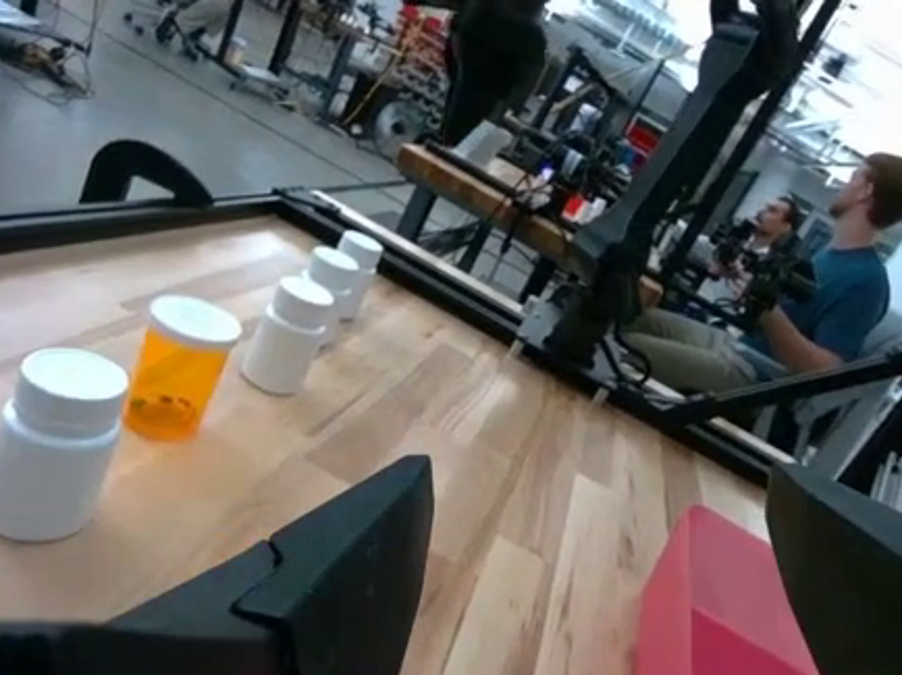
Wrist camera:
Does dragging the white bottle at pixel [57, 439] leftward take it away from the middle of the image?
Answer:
yes
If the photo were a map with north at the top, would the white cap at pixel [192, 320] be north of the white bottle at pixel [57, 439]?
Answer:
yes
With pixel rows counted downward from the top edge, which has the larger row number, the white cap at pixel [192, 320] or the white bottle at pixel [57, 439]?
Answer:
the white bottle
